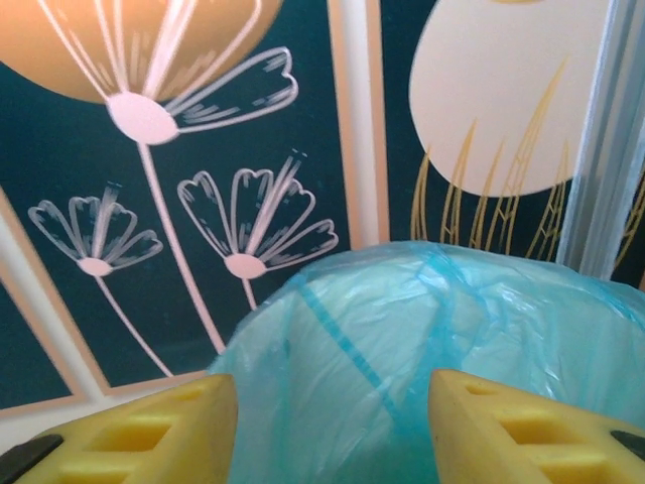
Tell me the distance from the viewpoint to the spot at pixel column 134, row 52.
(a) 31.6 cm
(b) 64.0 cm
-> (a)
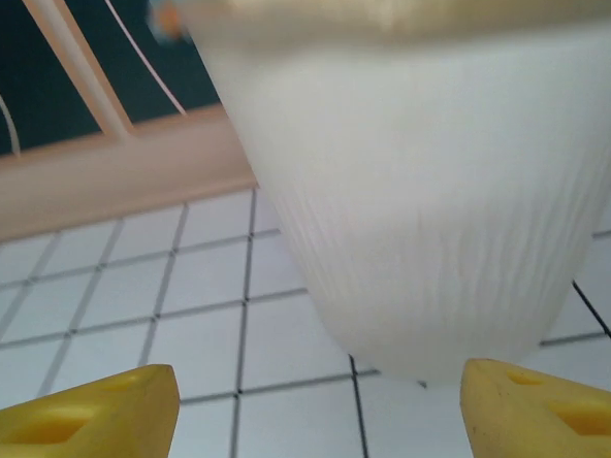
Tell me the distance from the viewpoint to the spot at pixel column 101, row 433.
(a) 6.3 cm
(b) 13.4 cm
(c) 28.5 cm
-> (a)
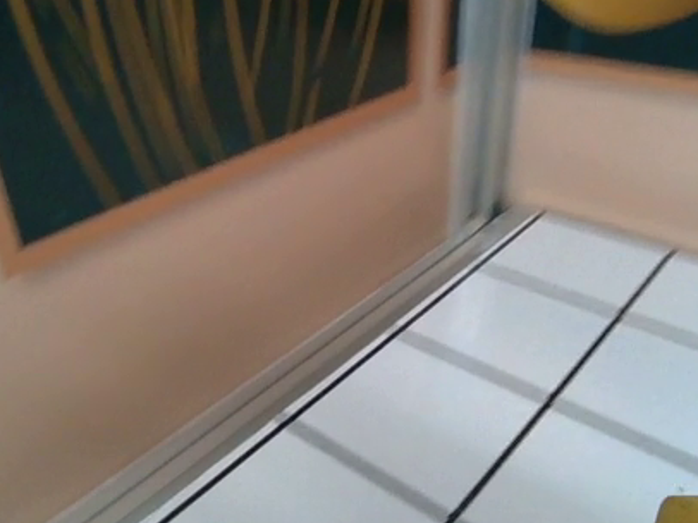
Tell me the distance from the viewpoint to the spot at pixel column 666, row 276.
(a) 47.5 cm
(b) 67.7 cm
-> (a)
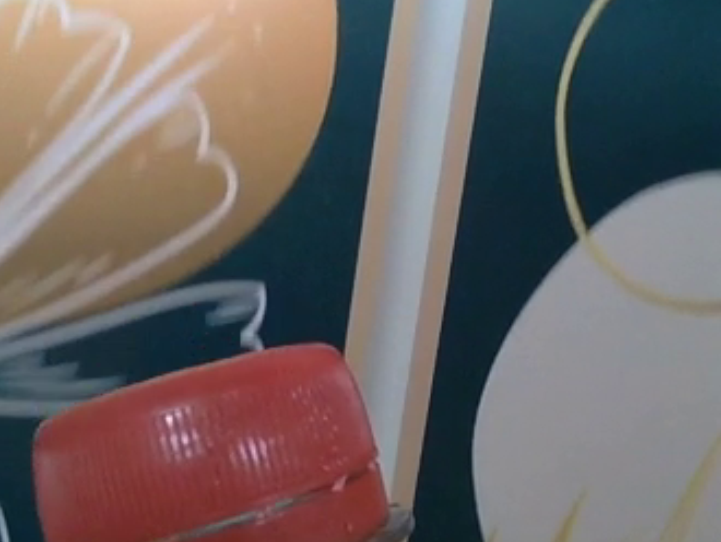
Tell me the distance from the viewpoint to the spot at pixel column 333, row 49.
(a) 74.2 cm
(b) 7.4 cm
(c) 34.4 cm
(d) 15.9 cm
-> (c)
